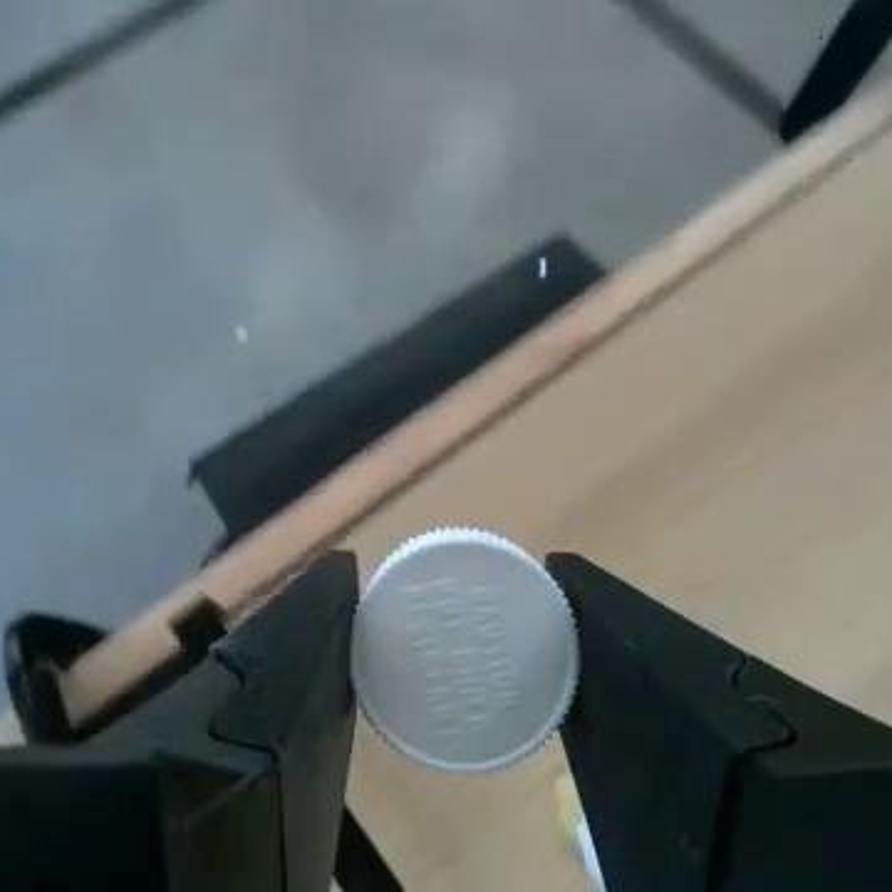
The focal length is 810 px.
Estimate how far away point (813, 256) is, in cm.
25.7
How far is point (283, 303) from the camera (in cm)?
138.6
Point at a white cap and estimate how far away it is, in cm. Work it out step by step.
Position in the image: (467, 645)
Endpoints: (464, 529), (464, 769)
Size in the image = 769 − 529 = 240 px
Physical size ≈ 2.7 cm
Depth = focal length × physical size / size in the image = 810 × 2.7 / 240 = 9.1 cm
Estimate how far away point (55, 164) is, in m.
1.513
